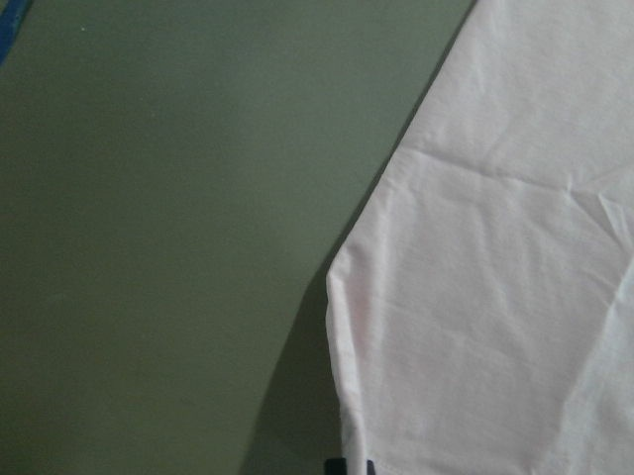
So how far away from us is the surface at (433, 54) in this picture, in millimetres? About 186 millimetres.
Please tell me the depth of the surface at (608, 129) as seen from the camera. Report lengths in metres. About 0.186 metres.
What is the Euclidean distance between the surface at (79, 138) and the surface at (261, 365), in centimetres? About 11.3 centimetres.
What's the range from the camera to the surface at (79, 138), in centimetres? About 17.9 centimetres.
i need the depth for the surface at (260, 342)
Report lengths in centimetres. About 17.5 centimetres.
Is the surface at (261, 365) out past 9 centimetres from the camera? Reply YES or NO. YES.
